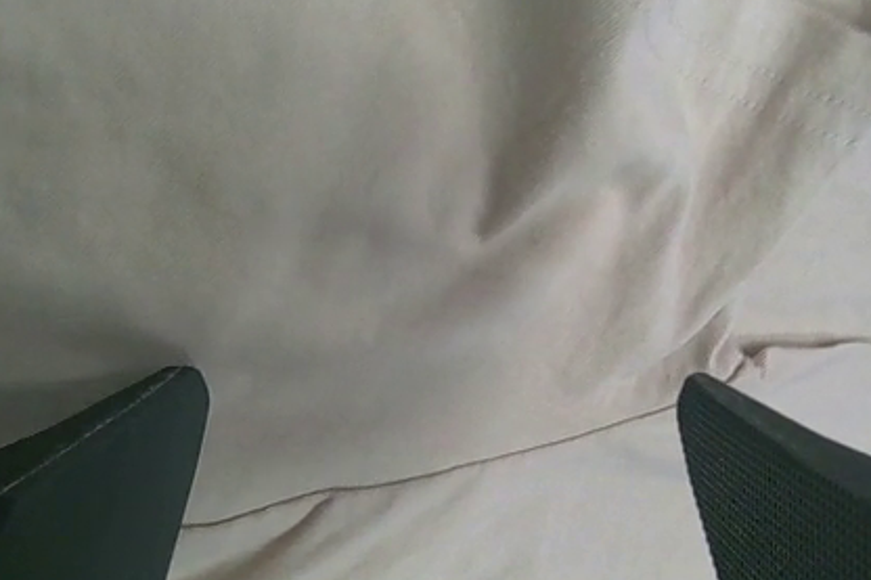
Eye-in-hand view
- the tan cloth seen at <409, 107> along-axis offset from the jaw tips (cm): 4.1
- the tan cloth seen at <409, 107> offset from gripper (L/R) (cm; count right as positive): -0.5
